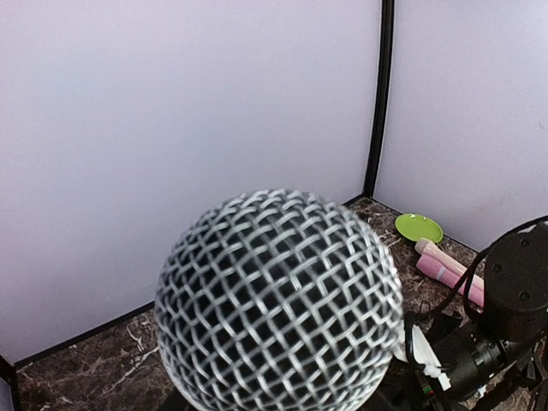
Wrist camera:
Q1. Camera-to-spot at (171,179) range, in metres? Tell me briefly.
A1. The camera is 0.527 m from the spot at (171,179).

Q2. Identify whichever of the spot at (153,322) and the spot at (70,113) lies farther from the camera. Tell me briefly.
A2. the spot at (153,322)

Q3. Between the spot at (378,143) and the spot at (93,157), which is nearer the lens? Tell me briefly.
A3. The spot at (93,157) is nearer the lens.

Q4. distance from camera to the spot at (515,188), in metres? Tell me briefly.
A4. Estimated at 0.610 m.

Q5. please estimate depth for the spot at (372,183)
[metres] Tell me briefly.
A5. I'd say 1.003 m.

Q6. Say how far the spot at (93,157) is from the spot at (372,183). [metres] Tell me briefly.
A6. I get 0.880 m.

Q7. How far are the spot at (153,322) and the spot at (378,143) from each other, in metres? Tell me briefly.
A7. 0.848 m

